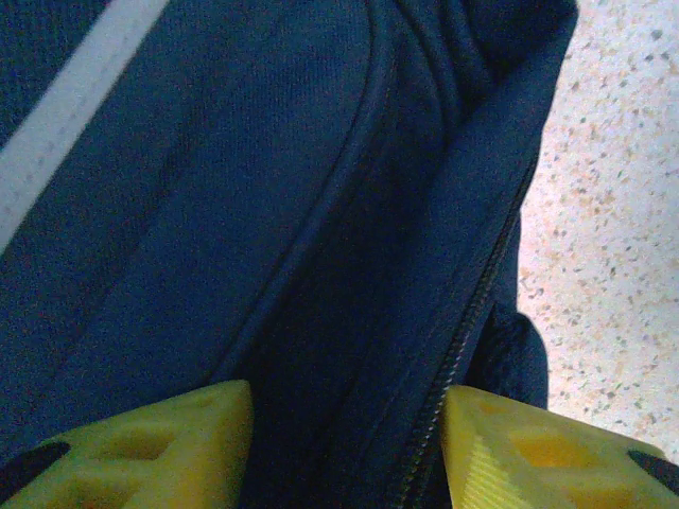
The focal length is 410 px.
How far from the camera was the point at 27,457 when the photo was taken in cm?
6.1

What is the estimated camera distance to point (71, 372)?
0.252 ft

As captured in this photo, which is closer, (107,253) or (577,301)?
(107,253)

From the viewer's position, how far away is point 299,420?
88 mm

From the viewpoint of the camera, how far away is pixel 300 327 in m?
0.088

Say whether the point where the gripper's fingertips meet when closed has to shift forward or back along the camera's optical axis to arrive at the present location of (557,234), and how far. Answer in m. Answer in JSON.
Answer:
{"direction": "forward", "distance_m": 0.064}

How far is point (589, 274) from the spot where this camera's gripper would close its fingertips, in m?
0.119

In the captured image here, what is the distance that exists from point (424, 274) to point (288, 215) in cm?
3.0

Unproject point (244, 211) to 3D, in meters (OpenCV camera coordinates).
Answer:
(-0.019, -0.008, 0.083)

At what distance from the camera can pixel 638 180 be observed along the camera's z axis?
0.160 metres

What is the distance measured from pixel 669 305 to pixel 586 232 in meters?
0.047

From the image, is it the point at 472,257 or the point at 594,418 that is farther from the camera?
the point at 594,418

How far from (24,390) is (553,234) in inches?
6.52

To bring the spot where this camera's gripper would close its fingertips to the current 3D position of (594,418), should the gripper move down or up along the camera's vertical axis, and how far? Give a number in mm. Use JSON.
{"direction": "down", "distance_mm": 31}

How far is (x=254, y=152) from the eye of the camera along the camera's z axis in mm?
84

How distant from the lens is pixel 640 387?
16.3 centimetres

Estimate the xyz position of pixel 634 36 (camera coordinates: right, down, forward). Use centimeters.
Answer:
(11.3, -8.3, 15.7)

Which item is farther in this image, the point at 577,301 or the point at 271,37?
the point at 577,301

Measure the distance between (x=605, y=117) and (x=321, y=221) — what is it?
13.6cm

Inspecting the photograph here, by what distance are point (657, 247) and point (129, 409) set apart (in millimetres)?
188

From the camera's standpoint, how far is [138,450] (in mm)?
72

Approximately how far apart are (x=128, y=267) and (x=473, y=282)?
0.066m

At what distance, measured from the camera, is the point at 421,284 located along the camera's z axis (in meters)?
0.084

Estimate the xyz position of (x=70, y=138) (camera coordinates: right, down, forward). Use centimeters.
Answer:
(-5.1, -2.2, 7.7)

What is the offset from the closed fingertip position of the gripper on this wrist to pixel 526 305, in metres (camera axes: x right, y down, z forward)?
(0.070, -0.014, 0.064)
